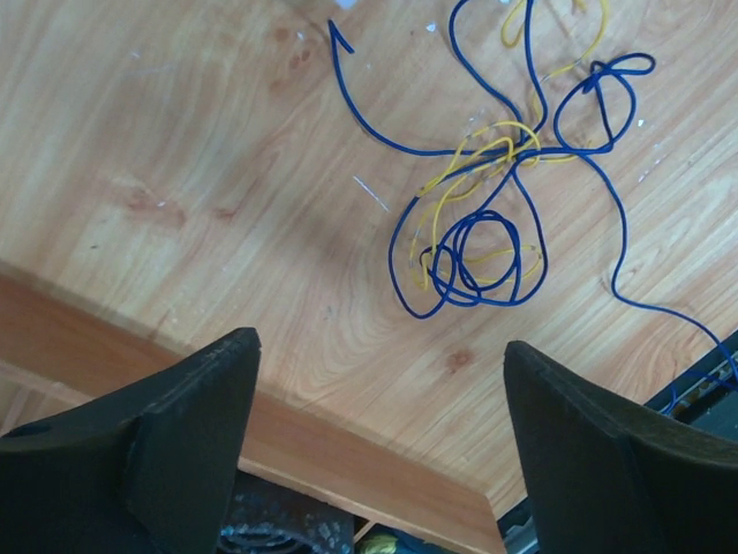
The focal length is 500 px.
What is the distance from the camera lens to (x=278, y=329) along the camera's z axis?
0.252m

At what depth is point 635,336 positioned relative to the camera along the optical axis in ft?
0.885

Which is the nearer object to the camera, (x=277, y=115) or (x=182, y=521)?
(x=182, y=521)

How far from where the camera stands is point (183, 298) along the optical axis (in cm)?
24.0

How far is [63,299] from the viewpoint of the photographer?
235 mm

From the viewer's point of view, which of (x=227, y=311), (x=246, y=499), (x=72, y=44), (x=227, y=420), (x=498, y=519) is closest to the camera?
(x=227, y=420)

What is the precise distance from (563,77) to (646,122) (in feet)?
0.150

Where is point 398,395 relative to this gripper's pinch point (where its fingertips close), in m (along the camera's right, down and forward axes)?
(0.013, 0.046, 0.127)

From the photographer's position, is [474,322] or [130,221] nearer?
[130,221]

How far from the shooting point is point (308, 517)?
22.5 centimetres

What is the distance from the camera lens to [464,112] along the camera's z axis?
0.210 meters

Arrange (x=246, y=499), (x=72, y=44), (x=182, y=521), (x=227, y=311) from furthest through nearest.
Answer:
1. (x=227, y=311)
2. (x=246, y=499)
3. (x=72, y=44)
4. (x=182, y=521)

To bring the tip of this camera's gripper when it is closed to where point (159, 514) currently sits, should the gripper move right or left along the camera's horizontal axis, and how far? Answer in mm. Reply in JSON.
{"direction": "left", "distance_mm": 40}

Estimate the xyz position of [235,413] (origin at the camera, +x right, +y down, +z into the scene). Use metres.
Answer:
(-0.035, 0.036, 0.131)

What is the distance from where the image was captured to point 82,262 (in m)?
0.229

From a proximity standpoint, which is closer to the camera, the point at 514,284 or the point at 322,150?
the point at 322,150

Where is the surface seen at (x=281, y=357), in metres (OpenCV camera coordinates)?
(-0.045, 0.042, 0.259)

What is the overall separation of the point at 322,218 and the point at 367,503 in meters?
0.143

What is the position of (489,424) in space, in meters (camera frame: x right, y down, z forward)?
(0.071, 0.087, 0.292)

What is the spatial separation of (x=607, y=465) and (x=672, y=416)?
0.286 m

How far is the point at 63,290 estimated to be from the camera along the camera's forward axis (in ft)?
0.767

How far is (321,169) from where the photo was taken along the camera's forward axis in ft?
0.712

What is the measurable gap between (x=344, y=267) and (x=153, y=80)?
0.111m

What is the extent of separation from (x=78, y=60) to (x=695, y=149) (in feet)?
0.867

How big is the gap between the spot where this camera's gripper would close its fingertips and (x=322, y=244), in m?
0.094

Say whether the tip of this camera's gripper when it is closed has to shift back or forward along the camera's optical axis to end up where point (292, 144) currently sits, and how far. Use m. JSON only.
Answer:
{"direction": "forward", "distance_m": 0.062}

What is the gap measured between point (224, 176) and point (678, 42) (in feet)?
0.652
